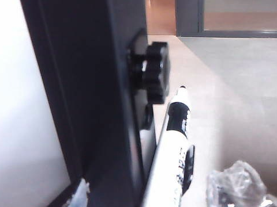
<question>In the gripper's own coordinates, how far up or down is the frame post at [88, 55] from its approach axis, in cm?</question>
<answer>up by 4.7</answer>
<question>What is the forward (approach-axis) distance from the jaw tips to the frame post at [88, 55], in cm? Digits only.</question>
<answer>0.7</answer>
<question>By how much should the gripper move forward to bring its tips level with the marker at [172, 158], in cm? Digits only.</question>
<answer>1.6</answer>
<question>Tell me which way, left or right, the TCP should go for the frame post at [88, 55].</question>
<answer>left</answer>
